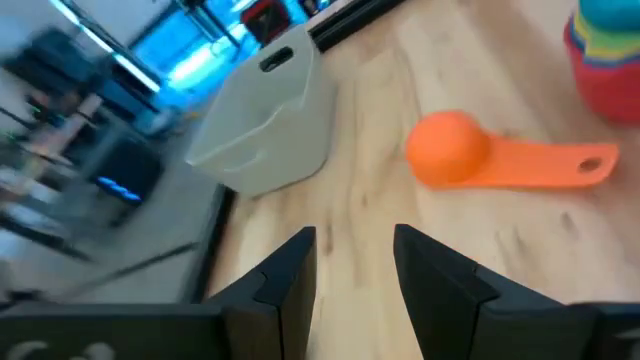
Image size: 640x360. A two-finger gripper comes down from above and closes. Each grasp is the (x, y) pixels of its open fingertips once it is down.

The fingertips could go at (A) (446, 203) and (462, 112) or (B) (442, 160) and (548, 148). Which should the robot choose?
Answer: A

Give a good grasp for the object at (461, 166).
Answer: [[400, 177], [504, 129]]

